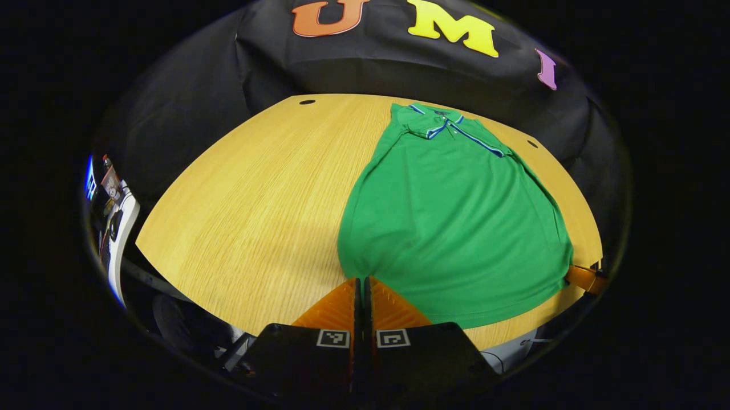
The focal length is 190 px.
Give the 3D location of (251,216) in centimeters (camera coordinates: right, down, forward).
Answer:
(-13.2, 1.3, 18.5)

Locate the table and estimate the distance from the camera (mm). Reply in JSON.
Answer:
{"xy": [251, 193], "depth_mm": 207}

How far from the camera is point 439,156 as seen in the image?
0.876ft

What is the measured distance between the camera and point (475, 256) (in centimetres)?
15.6

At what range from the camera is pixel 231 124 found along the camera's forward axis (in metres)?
0.524

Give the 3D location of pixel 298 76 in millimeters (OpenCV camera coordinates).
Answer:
(-254, -577, 491)

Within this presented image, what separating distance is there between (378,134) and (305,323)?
1.098ft

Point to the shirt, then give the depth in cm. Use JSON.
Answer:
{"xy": [450, 216], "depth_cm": 19.0}

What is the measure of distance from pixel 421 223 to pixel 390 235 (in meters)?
0.038

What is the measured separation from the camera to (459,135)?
328 mm

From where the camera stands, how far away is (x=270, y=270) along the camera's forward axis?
14.6 centimetres

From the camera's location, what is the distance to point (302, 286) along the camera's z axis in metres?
0.140

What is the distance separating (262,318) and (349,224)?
138 mm

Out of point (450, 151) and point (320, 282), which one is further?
point (450, 151)

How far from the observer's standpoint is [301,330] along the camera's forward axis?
0.210 ft

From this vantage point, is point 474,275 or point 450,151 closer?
point 474,275

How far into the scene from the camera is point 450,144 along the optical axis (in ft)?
0.978

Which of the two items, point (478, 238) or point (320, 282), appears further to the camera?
point (478, 238)

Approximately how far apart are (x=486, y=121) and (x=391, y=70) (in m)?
0.387
